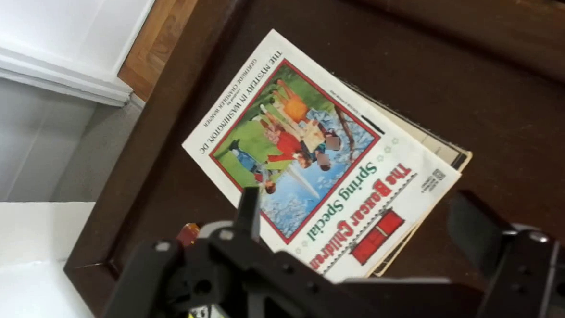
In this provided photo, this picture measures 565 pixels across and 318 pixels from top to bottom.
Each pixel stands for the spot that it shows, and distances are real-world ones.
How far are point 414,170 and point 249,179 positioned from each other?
140mm

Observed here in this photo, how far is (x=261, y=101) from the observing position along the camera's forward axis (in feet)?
1.04

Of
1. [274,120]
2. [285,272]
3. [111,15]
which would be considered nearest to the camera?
[285,272]

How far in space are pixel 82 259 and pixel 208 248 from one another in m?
0.36

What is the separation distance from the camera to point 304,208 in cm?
28.7

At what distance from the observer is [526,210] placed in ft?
0.75

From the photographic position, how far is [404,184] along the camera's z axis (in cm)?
25.1

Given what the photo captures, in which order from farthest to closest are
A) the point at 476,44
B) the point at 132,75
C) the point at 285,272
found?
the point at 132,75
the point at 476,44
the point at 285,272

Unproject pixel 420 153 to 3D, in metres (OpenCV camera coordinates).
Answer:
(0.098, -0.004, 0.250)

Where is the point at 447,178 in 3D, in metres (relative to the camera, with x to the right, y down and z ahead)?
(0.112, 0.013, 0.238)

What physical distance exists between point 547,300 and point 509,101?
0.653 ft

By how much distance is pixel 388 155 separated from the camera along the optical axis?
0.852 feet

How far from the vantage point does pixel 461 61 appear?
0.26 metres

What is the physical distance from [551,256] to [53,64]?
1.47 m

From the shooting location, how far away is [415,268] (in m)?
0.26

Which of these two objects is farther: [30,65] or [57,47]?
[57,47]

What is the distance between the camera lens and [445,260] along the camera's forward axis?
25.0cm

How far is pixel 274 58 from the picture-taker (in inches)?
12.47

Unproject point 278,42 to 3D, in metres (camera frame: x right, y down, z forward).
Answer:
(-0.003, -0.106, 0.318)

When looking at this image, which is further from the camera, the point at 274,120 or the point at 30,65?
the point at 30,65

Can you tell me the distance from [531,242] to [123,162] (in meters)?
0.36

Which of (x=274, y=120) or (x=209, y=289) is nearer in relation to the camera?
(x=209, y=289)

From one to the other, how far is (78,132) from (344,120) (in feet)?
5.28
